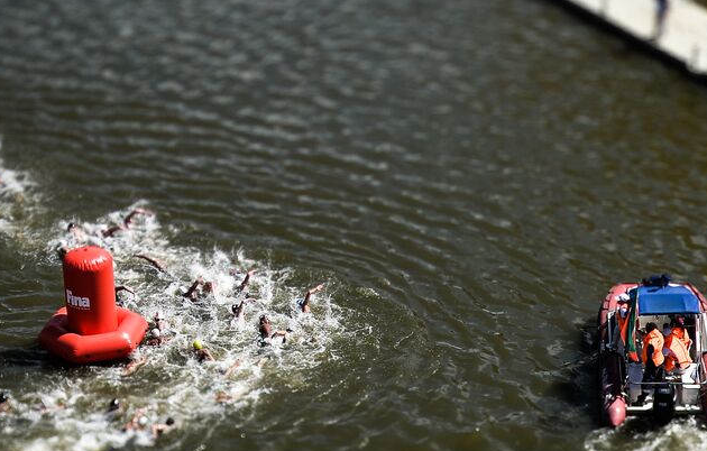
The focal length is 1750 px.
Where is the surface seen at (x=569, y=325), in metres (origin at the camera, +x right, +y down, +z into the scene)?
(4.83, 2.25, 39.84)

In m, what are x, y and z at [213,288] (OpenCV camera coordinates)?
(-3.21, 1.46, 40.21)

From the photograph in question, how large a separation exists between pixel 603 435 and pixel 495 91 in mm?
18454

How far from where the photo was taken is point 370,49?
54584 millimetres

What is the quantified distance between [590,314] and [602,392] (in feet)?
12.3

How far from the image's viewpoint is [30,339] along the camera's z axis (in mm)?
38313

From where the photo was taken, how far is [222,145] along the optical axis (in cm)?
4806

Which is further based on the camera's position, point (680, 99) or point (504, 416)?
point (680, 99)

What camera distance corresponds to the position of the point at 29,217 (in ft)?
143

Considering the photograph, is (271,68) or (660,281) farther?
(271,68)

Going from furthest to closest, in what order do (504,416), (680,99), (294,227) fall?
1. (680,99)
2. (294,227)
3. (504,416)

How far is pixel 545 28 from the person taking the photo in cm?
5693

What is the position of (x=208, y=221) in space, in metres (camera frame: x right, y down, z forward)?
(-3.64, -0.10, 43.82)

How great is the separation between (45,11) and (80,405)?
24040mm

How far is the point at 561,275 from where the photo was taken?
1655 inches

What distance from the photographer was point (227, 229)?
4342 cm

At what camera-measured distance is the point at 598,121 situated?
50.5 metres

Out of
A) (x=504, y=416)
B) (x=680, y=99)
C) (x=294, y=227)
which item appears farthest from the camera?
(x=680, y=99)

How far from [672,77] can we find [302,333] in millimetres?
19560

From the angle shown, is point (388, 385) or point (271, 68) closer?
point (388, 385)

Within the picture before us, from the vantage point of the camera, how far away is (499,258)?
42731mm

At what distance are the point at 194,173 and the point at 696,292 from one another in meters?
14.2

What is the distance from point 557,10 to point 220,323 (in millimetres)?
23722
